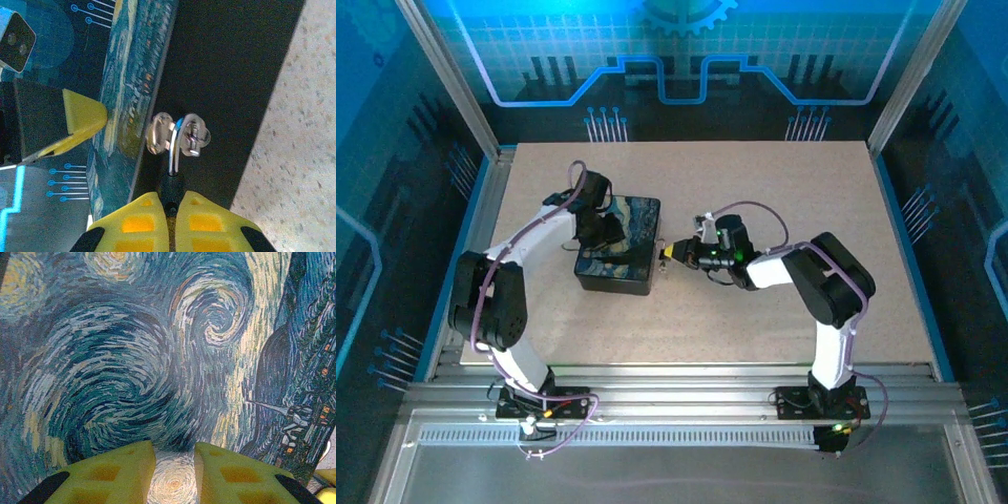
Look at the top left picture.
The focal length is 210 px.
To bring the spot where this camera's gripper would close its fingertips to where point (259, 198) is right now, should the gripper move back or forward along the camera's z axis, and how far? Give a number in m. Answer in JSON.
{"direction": "forward", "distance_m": 0.045}

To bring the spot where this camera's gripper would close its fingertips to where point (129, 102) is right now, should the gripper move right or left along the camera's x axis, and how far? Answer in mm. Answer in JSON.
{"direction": "left", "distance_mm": 28}

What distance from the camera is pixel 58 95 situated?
152mm

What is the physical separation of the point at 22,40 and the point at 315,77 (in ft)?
0.759

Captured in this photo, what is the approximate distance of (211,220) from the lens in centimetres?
7.1

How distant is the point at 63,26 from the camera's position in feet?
1.777

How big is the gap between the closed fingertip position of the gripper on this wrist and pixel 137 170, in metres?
0.026

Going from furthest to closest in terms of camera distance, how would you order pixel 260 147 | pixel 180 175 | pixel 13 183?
pixel 13 183 > pixel 260 147 > pixel 180 175

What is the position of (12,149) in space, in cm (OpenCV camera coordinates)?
(-11.4, 1.5, 14.8)

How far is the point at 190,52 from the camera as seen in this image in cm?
10.4

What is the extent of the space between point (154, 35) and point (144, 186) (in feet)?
0.266

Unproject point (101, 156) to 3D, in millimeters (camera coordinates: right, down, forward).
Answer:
(-65, 27, 197)

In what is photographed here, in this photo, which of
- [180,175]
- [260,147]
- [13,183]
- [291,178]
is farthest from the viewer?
[13,183]

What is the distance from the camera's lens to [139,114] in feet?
0.372

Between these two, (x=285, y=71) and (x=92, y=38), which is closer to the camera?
(x=285, y=71)

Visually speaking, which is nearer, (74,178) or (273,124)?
(273,124)

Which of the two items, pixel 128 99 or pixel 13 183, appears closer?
pixel 128 99

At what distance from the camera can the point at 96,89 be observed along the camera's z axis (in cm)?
61.4

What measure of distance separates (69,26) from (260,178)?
2.001 feet

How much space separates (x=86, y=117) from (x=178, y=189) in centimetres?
10.8

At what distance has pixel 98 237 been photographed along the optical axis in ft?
0.191

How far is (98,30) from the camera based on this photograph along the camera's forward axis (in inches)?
22.92

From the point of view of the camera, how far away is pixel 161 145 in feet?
0.331

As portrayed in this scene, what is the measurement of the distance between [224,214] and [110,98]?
0.491ft

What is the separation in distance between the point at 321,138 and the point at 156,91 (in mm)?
92

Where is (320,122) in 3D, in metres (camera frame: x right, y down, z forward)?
(0.083, -0.003, 0.112)

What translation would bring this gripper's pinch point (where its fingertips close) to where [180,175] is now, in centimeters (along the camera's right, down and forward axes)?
(0.4, -1.2, 0.4)
